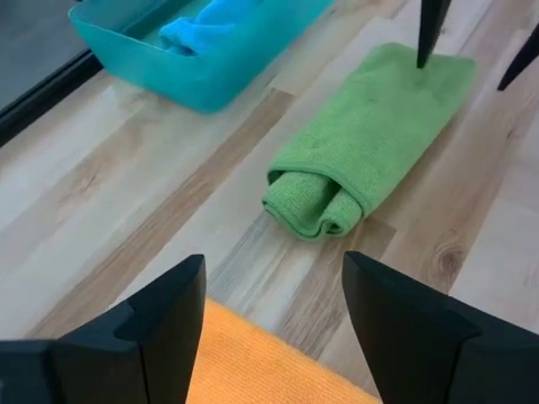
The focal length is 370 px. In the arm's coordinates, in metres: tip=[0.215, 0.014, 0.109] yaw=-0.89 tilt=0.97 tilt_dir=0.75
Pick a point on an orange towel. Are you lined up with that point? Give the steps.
Orange towel: at (253, 370)
Spot straight below the gripper: (280, 356)
Error right in the picture ≈ -0.016 m
Error up in the picture ≈ -0.007 m
Picture right, in the arm's axes = (cos(yaw), sin(yaw)) = (cos(-0.89), sin(-0.89)) = (0.629, -0.777)
Picture up, in the arm's axes = (-sin(yaw), cos(yaw)) = (0.777, 0.629)
Move = error right × picture right + error up × picture up = -0.016 × (0.629, -0.777) + (-0.007) × (0.777, 0.629) = (-0.016, 0.008) m
Goal = tip + move = (0.215, 0.014) + (-0.016, 0.008) = (0.199, 0.022) m
Length of the move = √((-0.016)² + 0.008²) = 0.018 m
Lined up (within 0.02 m)? 0.018 < 0.02, so yes
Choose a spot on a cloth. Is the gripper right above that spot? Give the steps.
Cloth: at (191, 35)
Spot straight below the gripper: (280, 356)
Error right in the picture ≈ -0.057 m
Error up in the picture ≈ 0.255 m
Picture right, in the arm's axes = (cos(yaw), sin(yaw)) = (cos(-0.89), sin(-0.89)) = (0.629, -0.777)
Picture up, in the arm's axes = (-sin(yaw), cos(yaw)) = (0.777, 0.629)
Move = error right × picture right + error up × picture up = -0.057 × (0.629, -0.777) + 0.255 × (0.777, 0.629) = (0.162, 0.205) m
Goal = tip + move = (0.215, 0.014) + (0.162, 0.205) = (0.377, 0.219) m
Length of the move = √(0.162² + 0.205²) = 0.261 m
Lined up (within 0.02 m)? 0.261 ≥ 0.02, so no
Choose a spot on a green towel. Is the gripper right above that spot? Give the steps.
Green towel: at (345, 161)
Spot straight below the gripper: (280, 356)
Error right in the picture ≈ 0.051 m
Error up in the picture ≈ 0.112 m
Picture right, in the arm's axes = (cos(yaw), sin(yaw)) = (cos(-0.89), sin(-0.89)) = (0.629, -0.777)
Picture up, in the arm's axes = (-sin(yaw), cos(yaw)) = (0.777, 0.629)
Move = error right × picture right + error up × picture up = 0.051 × (0.629, -0.777) + 0.112 × (0.777, 0.629) = (0.119, 0.031) m
Goal = tip + move = (0.215, 0.014) + (0.119, 0.031) = (0.334, 0.045) m
Length of the move = √(0.119² + 0.031²) = 0.123 m
Lined up (within 0.02 m)? 0.123 ≥ 0.02, so no
